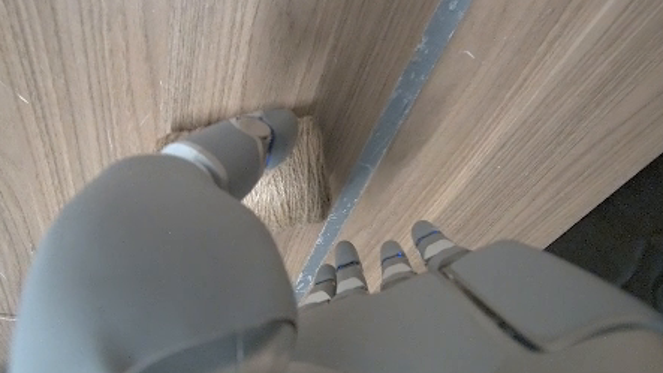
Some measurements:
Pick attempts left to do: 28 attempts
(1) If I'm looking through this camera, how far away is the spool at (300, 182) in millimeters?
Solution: 203
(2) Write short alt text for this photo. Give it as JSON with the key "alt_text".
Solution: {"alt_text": "A grey robot hand reaching over a roll of brown twine on a wood-grain surface with a grey strip across it"}
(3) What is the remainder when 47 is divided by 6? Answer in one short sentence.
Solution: The remainder is 5.
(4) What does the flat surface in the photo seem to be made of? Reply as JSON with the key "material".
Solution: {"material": "wood or wood-look laminate"}
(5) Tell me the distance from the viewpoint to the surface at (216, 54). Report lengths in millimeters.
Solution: 208
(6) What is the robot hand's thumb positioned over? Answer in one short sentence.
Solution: The thumb is over a roll of brown twine.
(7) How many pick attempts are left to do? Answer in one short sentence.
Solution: There are 28 attempts left to do.
